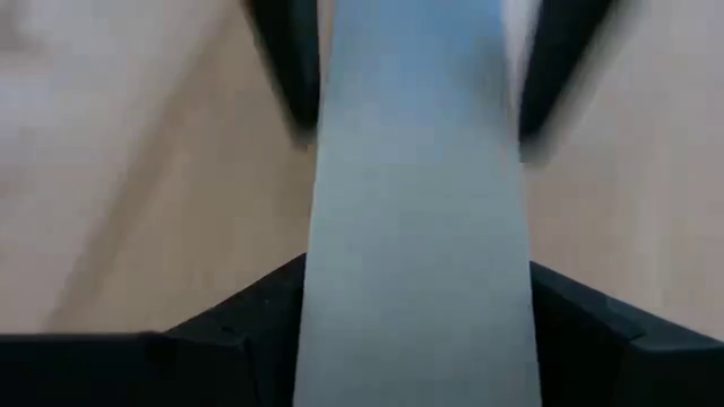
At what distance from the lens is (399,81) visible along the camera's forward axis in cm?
9.6

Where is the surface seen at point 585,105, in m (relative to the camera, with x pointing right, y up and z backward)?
(0.112, 0.052, -0.184)

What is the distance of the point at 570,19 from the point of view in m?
0.079

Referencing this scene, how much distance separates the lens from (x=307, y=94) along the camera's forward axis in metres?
0.091

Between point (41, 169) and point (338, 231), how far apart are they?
0.167m

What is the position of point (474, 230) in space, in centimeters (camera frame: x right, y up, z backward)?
(2.5, -0.5, -8.2)

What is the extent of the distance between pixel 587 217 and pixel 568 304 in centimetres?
11.0

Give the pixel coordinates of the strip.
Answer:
[413, 227]

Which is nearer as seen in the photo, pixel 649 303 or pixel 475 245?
pixel 475 245

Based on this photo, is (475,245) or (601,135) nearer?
(475,245)

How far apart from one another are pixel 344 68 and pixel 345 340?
0.069 meters

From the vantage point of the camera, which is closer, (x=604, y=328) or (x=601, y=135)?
(x=604, y=328)

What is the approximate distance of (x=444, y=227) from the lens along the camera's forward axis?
0.270 feet

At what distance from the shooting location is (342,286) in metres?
0.077

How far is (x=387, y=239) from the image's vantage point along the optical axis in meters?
0.081

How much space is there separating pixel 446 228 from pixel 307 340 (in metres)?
0.038

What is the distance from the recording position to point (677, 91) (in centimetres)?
18.8

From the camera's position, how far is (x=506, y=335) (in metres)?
0.074
